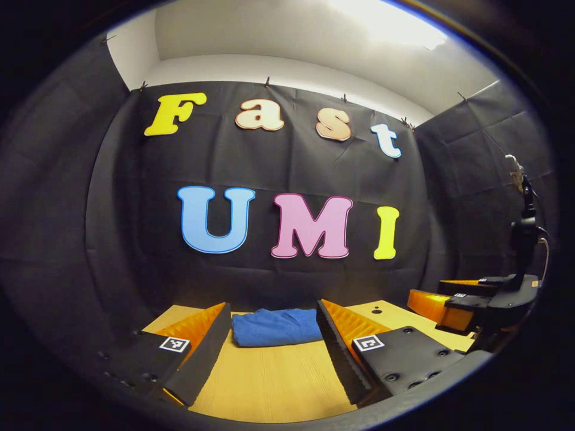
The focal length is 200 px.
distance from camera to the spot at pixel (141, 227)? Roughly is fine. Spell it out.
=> Twenty-five inches.
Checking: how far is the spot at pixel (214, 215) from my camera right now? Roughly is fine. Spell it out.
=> Twenty-eight inches.
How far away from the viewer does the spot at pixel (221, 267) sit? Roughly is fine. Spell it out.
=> Twenty-eight inches.
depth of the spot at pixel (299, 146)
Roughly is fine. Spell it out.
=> Thirty-one inches.
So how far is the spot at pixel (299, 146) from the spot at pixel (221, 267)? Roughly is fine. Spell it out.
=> Twenty-six inches.
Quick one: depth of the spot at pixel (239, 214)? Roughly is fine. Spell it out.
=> Twenty-eight inches.
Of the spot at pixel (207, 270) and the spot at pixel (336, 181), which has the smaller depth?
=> The spot at pixel (207, 270).
